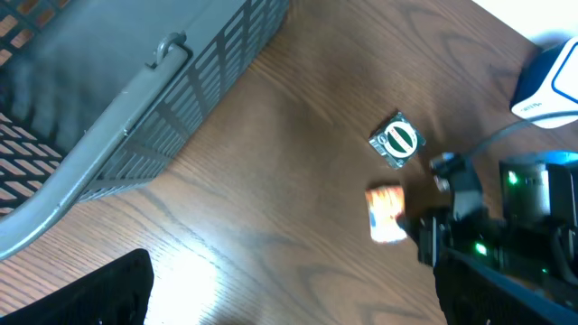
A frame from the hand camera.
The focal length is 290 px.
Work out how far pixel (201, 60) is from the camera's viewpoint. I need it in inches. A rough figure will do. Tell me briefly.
Pixel (201, 60) lies at roughly 9in from the camera.
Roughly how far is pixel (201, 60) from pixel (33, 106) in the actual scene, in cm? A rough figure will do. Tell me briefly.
Measured in 3D, the distance from pixel (201, 60) to pixel (33, 106) is 33cm.
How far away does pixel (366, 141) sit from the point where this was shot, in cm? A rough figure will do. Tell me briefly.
From the viewpoint of this photo, pixel (366, 141) is 47cm away.
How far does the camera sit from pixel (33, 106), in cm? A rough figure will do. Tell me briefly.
Seen from the camera, pixel (33, 106) lies at a depth of 40cm.
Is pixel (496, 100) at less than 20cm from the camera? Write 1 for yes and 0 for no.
0
